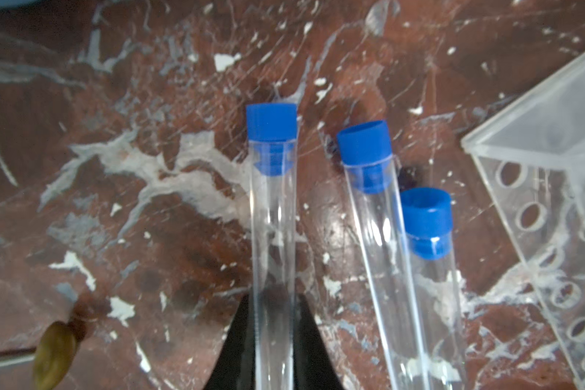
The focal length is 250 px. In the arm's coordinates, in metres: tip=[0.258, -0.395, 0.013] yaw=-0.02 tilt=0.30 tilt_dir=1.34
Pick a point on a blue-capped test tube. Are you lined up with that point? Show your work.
Blue-capped test tube: at (427, 212)
Where the gripper would land: (272, 308)
Offset right in the image ≈ 0.048 m
Offset up in the image ≈ 0.040 m
Image right, in the arm's axes = (cos(yaw), sin(yaw)) = (cos(-0.02), sin(-0.02)) = (1.000, -0.020)
Image up, in the arm's axes = (-sin(yaw), cos(yaw)) = (0.020, 1.000)
Move = offset right × image right + offset up × image up = 0.048 × (1.000, -0.020) + 0.040 × (0.020, 1.000) = (0.049, 0.039) m
Target = tip + move = (0.258, -0.395) + (0.049, 0.039) = (0.307, -0.356) m
Distance to move = √(0.049² + 0.039²) = 0.063 m
Lined up (within 0.02 m)? 0.063 ≥ 0.02, so no
